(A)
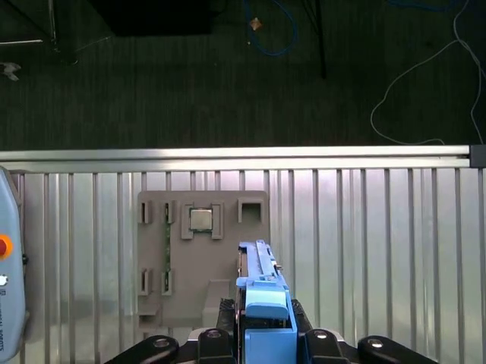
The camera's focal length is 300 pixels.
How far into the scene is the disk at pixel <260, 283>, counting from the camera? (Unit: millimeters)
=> Approximately 142 mm.
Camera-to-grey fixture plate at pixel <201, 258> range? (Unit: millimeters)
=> Its depth is about 475 mm.
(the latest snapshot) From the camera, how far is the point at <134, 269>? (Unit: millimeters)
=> The depth is 482 mm.
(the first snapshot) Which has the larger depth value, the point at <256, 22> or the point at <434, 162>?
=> The point at <256, 22>, I'd say.
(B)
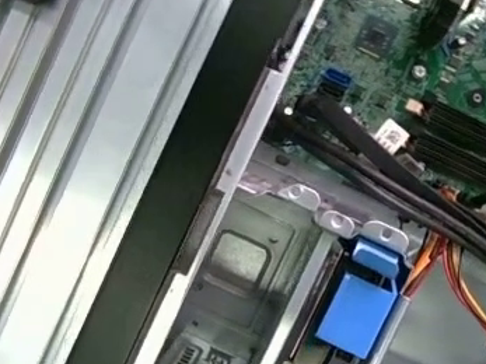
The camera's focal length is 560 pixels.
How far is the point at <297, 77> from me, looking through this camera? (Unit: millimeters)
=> Close to 337 mm.
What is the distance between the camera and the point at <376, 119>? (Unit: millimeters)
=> The depth is 333 mm.
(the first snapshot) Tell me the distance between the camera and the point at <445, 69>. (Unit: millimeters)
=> The camera is 1334 mm from the point at <445, 69>.
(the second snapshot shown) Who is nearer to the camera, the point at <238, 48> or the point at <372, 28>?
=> the point at <238, 48>
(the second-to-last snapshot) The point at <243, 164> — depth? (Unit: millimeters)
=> Approximately 487 mm.
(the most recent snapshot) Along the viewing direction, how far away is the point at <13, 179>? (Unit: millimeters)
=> That's 373 mm.
